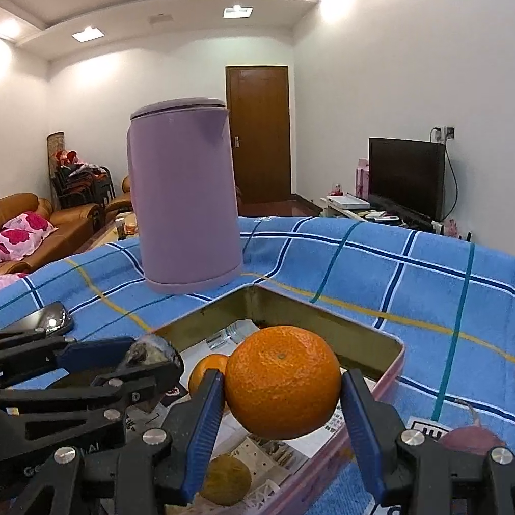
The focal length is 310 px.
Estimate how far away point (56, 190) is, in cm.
308.8
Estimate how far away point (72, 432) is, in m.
0.086
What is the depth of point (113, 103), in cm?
322.7
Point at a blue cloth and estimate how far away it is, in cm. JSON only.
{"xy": [468, 309], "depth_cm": 27.7}
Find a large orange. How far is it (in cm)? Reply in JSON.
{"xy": [281, 389], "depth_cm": 10.3}
